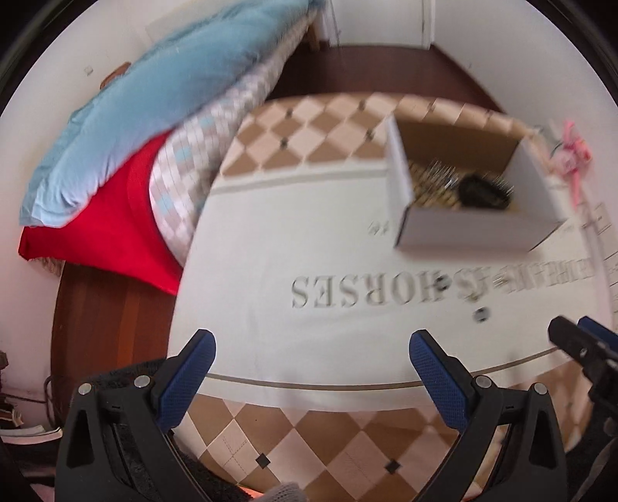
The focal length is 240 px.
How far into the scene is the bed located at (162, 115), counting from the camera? Estimated at 29.1 centimetres.
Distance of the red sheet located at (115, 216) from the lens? I'd estimate 32.4 centimetres.
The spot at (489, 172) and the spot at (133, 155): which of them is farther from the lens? the spot at (133, 155)
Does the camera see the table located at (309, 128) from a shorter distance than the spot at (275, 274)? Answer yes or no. No.
